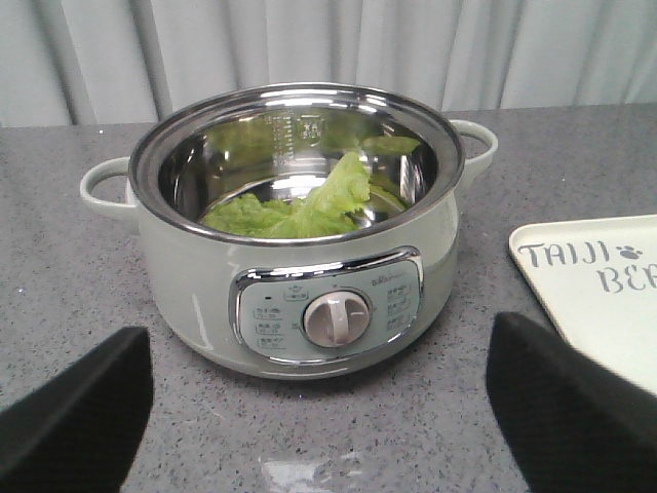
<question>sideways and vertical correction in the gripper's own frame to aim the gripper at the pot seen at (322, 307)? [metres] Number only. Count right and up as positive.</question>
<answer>+0.006, -0.078</answer>
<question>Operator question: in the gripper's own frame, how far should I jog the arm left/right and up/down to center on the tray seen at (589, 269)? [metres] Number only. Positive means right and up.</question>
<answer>+0.242, -0.128</answer>
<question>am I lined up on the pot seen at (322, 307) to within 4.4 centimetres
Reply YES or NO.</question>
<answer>NO</answer>
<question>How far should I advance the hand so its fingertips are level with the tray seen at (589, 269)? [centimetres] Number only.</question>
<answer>29.3</answer>
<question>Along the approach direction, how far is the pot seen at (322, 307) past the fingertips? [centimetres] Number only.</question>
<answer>14.9</answer>
